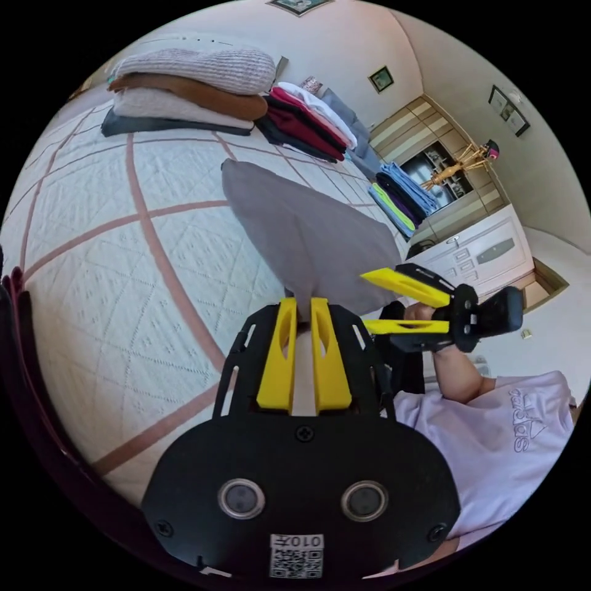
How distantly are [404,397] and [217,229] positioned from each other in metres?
0.46

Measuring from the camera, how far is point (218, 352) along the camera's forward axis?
0.14 meters

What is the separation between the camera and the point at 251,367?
75 millimetres

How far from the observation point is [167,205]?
15.1 centimetres

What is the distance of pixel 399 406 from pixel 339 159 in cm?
82.1

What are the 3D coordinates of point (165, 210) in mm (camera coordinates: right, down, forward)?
(-153, -106, 149)

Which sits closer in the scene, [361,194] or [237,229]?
[237,229]

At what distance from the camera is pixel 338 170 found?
629 mm

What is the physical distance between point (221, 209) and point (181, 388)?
0.21m

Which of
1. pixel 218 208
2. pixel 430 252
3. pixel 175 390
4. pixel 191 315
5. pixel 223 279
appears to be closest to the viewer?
pixel 175 390

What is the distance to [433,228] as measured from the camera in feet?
8.97

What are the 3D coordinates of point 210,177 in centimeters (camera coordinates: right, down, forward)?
(-13.1, -18.7, 20.2)

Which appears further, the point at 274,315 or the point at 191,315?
the point at 191,315

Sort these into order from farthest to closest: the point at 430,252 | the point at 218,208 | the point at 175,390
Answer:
the point at 430,252 > the point at 218,208 > the point at 175,390

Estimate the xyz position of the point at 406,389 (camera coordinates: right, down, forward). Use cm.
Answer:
(30.4, 24.5, 38.9)

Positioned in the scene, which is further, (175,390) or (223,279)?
(223,279)

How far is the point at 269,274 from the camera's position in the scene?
20.6 cm

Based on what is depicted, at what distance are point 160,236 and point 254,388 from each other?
0.18m

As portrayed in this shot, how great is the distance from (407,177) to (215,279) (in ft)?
3.50

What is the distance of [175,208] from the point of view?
0.16m

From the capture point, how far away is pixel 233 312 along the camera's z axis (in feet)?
0.52

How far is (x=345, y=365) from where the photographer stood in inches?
2.95

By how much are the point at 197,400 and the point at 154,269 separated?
0.12m
